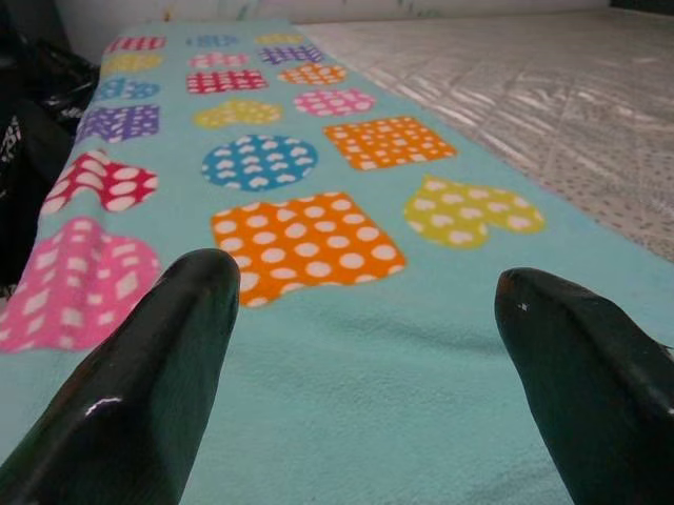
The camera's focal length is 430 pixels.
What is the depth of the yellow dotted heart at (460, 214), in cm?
38.6
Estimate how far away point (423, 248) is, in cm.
35.8
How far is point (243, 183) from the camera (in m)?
0.452
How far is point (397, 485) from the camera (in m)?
0.201
